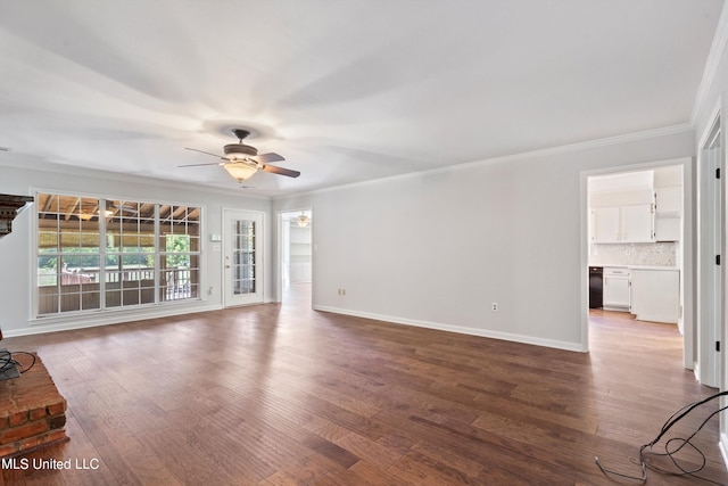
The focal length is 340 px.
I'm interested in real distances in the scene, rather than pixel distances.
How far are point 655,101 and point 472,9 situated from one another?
2.22m

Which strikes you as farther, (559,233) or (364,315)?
(364,315)

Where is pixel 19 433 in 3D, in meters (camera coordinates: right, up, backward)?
(-2.12, -1.17, -2.12)

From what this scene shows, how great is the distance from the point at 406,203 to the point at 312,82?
10.8ft

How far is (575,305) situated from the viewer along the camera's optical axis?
4035mm

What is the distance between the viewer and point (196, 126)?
3.35 meters

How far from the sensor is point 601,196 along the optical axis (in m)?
7.11

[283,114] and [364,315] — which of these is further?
[364,315]

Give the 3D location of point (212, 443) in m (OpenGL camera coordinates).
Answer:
(-0.95, -1.25, -2.14)

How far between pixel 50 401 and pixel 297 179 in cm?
426

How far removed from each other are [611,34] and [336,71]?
1.67 m

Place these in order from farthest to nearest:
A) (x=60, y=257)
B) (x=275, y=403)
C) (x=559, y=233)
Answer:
(x=60, y=257) > (x=559, y=233) > (x=275, y=403)

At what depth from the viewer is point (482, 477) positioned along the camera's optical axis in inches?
71.6

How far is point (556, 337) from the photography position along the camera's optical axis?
4156 mm

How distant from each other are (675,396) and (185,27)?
438 centimetres

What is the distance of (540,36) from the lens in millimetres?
2006

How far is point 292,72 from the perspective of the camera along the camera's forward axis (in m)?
2.38

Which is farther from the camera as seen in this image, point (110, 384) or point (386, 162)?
point (386, 162)

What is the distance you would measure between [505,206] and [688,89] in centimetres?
212

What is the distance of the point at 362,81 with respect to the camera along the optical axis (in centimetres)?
250

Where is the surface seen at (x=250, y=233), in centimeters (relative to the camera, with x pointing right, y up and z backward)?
(-253, 20, -768)

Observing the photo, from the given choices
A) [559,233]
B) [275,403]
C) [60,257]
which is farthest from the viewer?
[60,257]

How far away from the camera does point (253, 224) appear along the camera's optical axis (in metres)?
7.69
